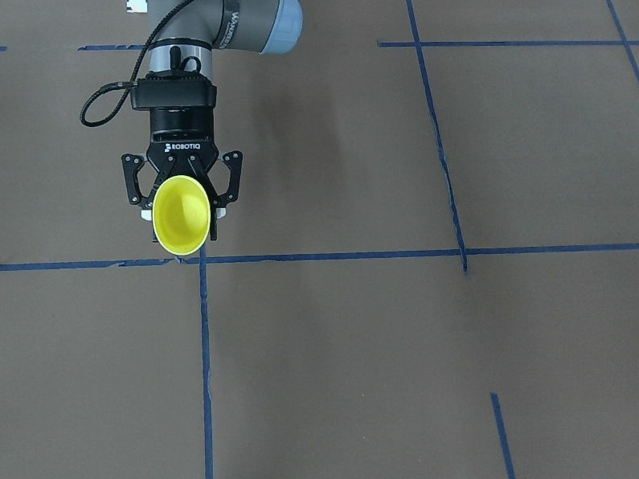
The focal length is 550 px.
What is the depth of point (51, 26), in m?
1.005
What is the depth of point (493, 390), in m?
0.776
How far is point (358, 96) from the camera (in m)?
0.967
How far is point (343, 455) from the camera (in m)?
0.732
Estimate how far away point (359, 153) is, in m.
0.919
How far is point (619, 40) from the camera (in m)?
1.051
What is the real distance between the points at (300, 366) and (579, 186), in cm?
55.6
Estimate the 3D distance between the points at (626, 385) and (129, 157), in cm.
75.5
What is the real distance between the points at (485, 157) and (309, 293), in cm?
38.8
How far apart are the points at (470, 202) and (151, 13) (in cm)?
57.9
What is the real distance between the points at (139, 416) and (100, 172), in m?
0.373
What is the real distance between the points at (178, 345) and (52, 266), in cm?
22.1
